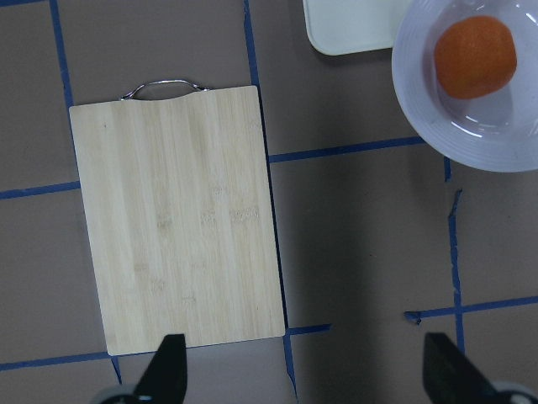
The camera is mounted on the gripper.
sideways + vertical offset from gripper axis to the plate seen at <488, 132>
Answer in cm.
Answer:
24 cm right / 11 cm up.
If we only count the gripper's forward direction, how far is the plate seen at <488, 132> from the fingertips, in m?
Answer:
0.31 m.
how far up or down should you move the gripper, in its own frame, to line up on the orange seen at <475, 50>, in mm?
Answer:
182 mm up.
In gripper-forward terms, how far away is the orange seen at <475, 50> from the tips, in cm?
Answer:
25 cm.
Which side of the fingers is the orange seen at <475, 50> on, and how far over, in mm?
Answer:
188 mm right.
